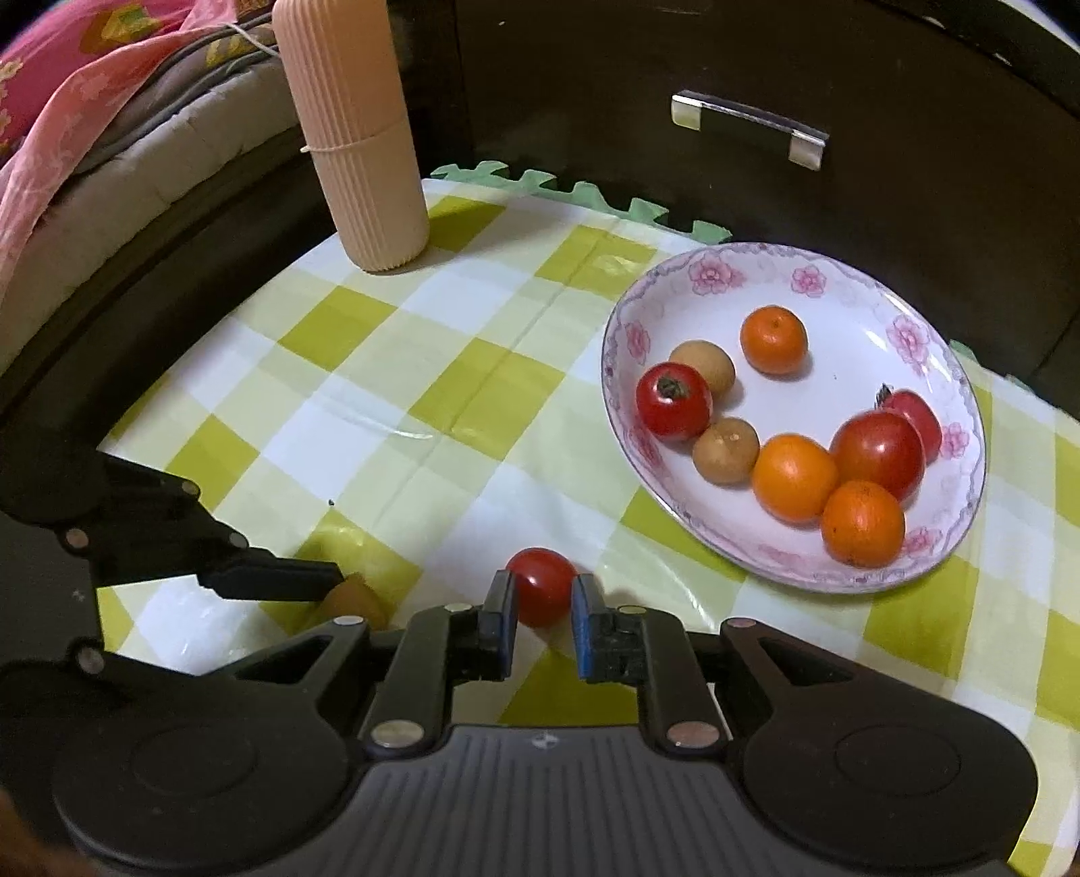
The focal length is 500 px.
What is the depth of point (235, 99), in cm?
21.7
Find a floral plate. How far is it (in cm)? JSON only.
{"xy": [868, 339], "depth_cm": 21.7}
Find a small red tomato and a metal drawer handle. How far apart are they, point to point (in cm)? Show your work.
Small red tomato: pixel (673, 394), depth ≈ 17.5 cm
Metal drawer handle: pixel (808, 141), depth ≈ 19.4 cm
Offset in the image plane ≈ 17.1 cm
Depth offset = 19.4 - 17.5 = 1.9 cm
Distance = √(offset in the image plane² + depth offset²) = √(17.1² + 1.9²) = 17.2 cm
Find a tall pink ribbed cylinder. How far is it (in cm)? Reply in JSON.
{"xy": [365, 205], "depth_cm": 24.2}
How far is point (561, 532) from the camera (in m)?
0.199
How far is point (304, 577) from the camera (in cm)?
16.3
